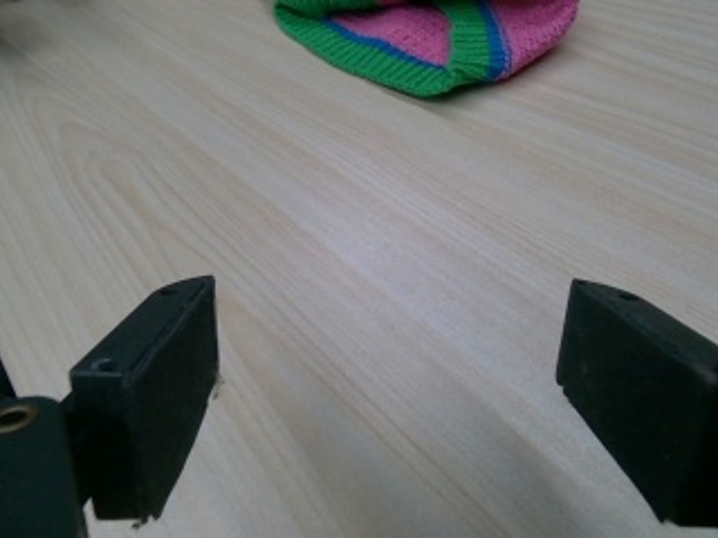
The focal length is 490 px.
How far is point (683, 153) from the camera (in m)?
0.17
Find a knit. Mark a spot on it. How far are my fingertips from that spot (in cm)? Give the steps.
Where the fingertips would meet: pixel (379, 297), depth: about 11.2 cm
Knit: pixel (429, 48), depth: about 22.5 cm
Ahead = object depth - fingertip depth = 22.5 - 11.2 = 11.3 cm
Right of the fingertips: about 3.2 cm
Down from the fingertips: about -10.9 cm
Straight-line distance = sqrt(ahead^2 + right^2 + down^2) = sqrt(11.3^2 + 3.2^2 + (-10.9)^2) = 16.0 cm
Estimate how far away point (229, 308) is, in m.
0.16
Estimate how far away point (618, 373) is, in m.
0.08
